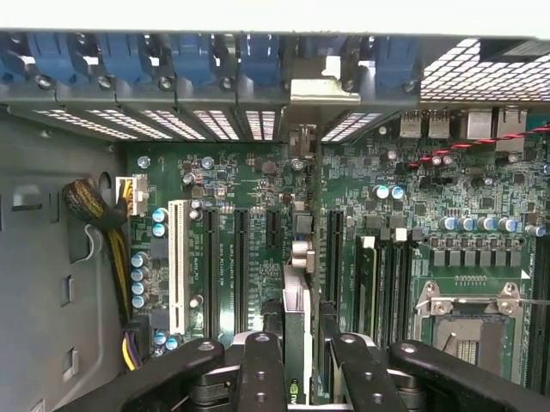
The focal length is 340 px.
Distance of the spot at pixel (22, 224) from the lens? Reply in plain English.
13.7 centimetres or so.
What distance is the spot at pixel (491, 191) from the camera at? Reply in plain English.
It's 22.6 centimetres away.
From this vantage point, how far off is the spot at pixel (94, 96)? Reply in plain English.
Approximately 11.3 centimetres.
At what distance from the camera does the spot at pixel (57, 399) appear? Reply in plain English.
I'd estimate 16.1 centimetres.
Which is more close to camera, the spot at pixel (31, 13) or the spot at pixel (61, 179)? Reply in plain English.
Should be the spot at pixel (31, 13).
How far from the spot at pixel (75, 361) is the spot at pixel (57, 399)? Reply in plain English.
I get 1.7 centimetres.
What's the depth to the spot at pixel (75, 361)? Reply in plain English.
Maybe 17.2 centimetres.
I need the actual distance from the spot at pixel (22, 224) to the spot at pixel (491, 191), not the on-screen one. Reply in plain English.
26.5 centimetres
